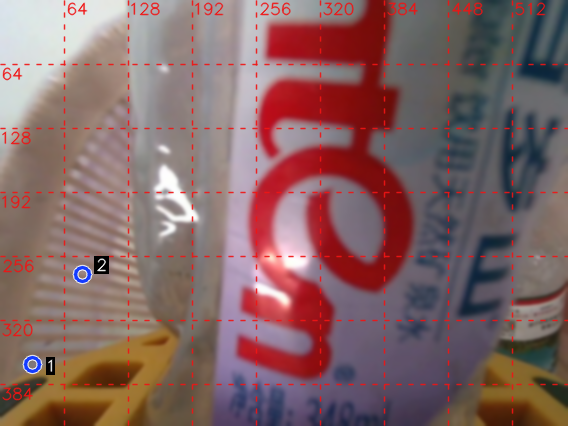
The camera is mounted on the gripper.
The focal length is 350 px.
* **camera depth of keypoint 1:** 11.1 centimeters
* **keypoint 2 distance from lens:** 13.3 centimeters
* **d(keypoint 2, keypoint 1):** 3.3 centimeters
